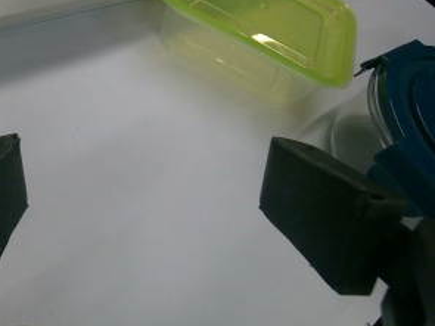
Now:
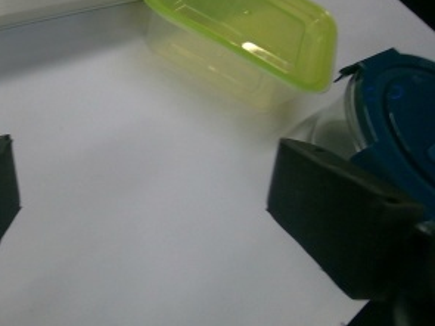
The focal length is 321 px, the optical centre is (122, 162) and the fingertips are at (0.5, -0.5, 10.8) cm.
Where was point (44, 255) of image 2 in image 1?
[52, 251]
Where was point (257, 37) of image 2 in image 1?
[273, 31]
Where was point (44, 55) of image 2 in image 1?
[56, 53]
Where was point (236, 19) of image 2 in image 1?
[252, 14]
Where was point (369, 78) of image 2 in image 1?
[392, 72]
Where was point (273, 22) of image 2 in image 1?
[289, 16]
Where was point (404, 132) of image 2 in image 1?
[432, 126]
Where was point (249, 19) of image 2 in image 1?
[266, 13]
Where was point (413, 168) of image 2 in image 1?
out of view
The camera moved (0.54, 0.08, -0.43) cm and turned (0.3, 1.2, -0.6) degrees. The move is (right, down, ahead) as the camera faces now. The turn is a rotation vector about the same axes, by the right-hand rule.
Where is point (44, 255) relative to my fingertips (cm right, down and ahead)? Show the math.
In image 1: (52, 251)
Lens distortion: small
Corrected for the turn = (52, 251) rotated by (-0.3, -1.2, 0.6) degrees = (44, 252)
Shift in y = 252 − 255 = -3 px, too small to triangulate
Estimated depth ≈ 18.4 cm
Right of the camera = (x − centre x) × depth ÷ focal length = (44 − 122) × 18.4 ÷ 321 = -4.5 cm
Down from the camera = (y − centre y) × depth ÷ focal length = (255 − 162) × 18.4 ÷ 321 = 5.3 cm
Offset = (right, down, depth) − fingertips = (-4.5, 5.3, 18.4) − (0.5, -0.5, 10.8) = (-5.0, 5.8, 7.6) cm
If I closed now, would that point be between the fingertips? no
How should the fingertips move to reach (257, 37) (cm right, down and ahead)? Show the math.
In image 1: (273, 31)
Lens distortion: small
Corrected for the turn = (273, 31) rotated by (-0.3, -1.2, 0.6) degrees = (266, 36)
Shift in x = 266 − 257 = 9 px, too small to triangulate
Estimated depth ≈ 24.6 cm
Right of the camera = (x − centre x) × depth ÷ focal length = (257 − 122) × 24.6 ÷ 321 = 10.3 cm
Down from the camera = (y − centre y) × depth ÷ focal length = (37 − 162) × 24.6 ÷ 321 = -9.6 cm
Offset = (right, down, depth) − fingertips = (10.3, -9.6, 24.6) − (0.5, -0.5, 10.8) = (9.8, -9.1, 13.8) cm
If I closed now, would that point be between the fingertips? no
